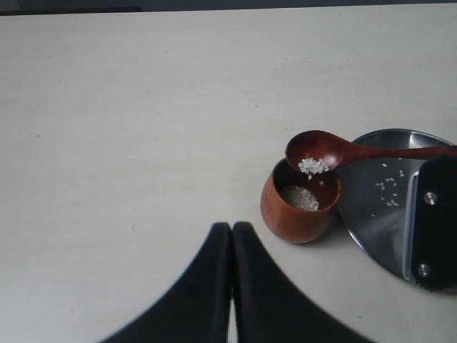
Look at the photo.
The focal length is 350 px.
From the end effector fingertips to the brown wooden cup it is nine inches.
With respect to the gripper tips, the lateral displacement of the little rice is three inches right.
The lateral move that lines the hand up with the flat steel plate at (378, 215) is seven inches right.
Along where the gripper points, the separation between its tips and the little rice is eight inches.
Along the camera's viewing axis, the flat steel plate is sixteen inches out.
